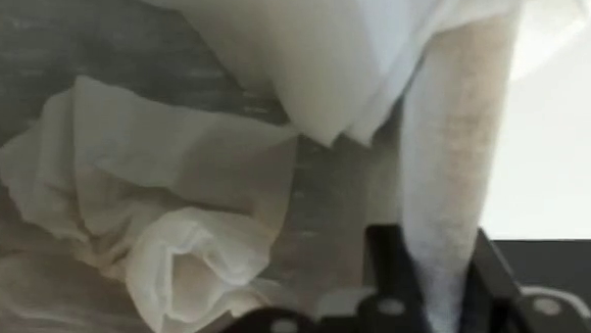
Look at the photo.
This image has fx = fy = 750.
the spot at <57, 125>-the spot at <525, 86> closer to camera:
spot at <57, 125>
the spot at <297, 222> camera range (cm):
21.2
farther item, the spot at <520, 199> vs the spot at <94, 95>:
spot at <520, 199>
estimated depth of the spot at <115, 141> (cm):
21.0
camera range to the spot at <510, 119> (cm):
36.3
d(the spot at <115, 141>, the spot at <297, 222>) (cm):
5.6
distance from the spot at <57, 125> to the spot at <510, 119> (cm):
22.8
